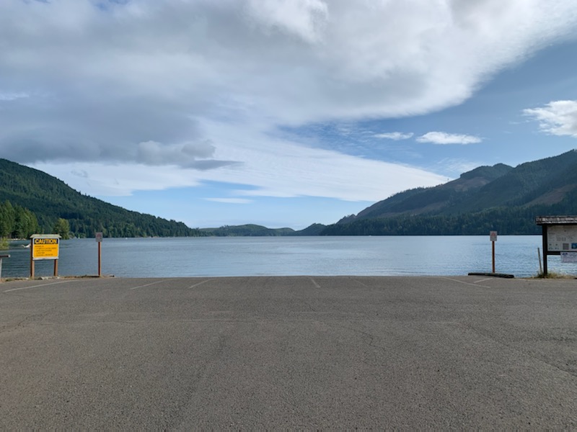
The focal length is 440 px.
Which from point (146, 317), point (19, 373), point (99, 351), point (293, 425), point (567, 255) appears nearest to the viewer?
point (293, 425)

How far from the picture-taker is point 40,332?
8.41m

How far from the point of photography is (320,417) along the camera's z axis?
14.6 feet

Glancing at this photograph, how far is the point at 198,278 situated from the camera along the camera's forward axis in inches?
783

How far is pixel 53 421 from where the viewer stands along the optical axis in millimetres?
4375

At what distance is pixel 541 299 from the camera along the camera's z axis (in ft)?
40.4

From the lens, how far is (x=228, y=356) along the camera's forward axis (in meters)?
6.59

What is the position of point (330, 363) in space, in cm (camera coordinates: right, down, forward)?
(60, 211, 624)

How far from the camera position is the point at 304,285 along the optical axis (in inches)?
635

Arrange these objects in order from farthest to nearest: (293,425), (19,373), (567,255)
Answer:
(567,255), (19,373), (293,425)

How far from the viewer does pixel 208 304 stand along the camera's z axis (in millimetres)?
11789

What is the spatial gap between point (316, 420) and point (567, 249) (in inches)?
773

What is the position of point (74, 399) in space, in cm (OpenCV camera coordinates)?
(-241, 208, 491)

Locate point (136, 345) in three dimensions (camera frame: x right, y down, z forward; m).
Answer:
(-2.55, 2.18, 7.32)

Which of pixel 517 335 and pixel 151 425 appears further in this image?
pixel 517 335

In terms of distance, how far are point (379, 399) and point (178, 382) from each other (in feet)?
8.04

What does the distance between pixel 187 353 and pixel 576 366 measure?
562 cm

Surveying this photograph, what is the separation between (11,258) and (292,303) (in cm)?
7272

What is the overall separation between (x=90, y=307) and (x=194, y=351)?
18.7 ft

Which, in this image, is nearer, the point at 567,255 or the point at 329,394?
the point at 329,394

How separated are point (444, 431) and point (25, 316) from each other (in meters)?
9.63

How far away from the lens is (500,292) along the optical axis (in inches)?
554

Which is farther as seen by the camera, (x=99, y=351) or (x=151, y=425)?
(x=99, y=351)
